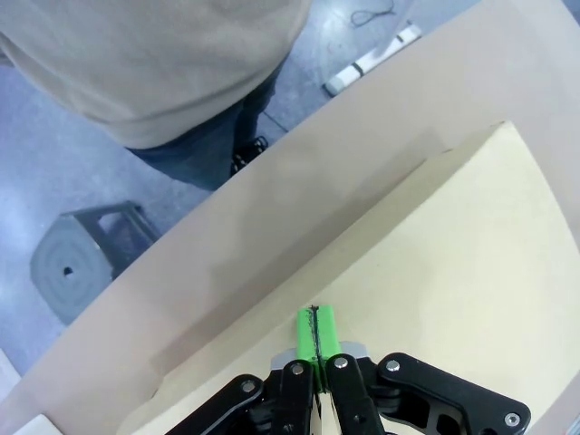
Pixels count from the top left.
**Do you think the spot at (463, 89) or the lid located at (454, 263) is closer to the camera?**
the lid located at (454, 263)

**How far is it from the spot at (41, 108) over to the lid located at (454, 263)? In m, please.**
1.741m

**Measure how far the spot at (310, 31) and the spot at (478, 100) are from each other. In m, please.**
1.091m

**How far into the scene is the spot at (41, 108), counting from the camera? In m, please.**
1.190m

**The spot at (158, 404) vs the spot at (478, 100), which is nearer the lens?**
the spot at (158, 404)

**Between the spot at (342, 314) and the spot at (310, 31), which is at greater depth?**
the spot at (310, 31)

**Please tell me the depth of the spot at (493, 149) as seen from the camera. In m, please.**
0.160m

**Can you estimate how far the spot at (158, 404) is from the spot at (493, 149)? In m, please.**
0.257m

